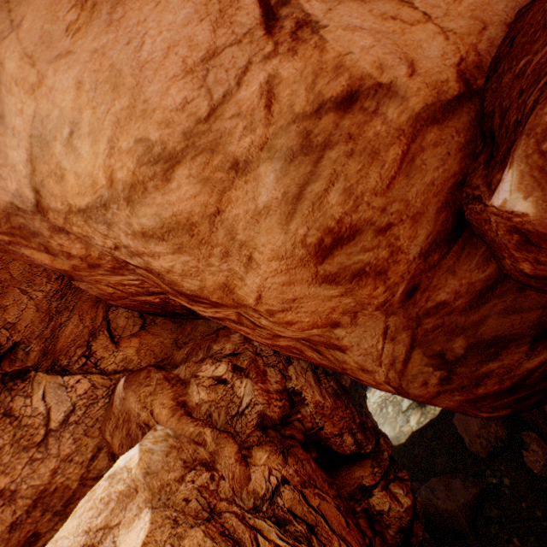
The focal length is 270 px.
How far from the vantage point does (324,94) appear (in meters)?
5.52

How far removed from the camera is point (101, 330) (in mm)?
16531

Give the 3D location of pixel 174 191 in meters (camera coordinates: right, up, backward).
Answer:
(-2.09, 1.75, -5.80)

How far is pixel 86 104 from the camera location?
5.85 metres

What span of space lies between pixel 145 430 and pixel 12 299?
42.0 ft

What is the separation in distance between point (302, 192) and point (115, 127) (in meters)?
4.19

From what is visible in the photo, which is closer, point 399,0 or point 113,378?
point 399,0

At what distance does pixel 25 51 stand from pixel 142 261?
517cm

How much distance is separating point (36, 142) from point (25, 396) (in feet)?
42.4

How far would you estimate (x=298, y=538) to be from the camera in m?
8.26

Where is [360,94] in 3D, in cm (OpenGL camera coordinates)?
(173, 357, -545)

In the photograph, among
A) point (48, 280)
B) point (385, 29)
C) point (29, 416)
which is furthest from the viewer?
point (48, 280)

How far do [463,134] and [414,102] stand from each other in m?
1.15

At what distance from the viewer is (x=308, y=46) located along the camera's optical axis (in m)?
5.49

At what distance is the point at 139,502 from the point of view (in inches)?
337

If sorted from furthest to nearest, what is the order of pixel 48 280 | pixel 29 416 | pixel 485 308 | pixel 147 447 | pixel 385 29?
pixel 48 280, pixel 29 416, pixel 147 447, pixel 485 308, pixel 385 29

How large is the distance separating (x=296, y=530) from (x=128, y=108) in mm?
12308

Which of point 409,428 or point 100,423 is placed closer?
point 100,423

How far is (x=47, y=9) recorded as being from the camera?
6.09 m

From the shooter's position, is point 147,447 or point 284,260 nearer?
point 284,260

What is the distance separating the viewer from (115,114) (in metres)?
5.75

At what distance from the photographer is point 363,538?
901 centimetres

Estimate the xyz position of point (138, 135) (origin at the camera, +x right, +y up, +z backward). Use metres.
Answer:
(-2.81, 2.88, -5.71)
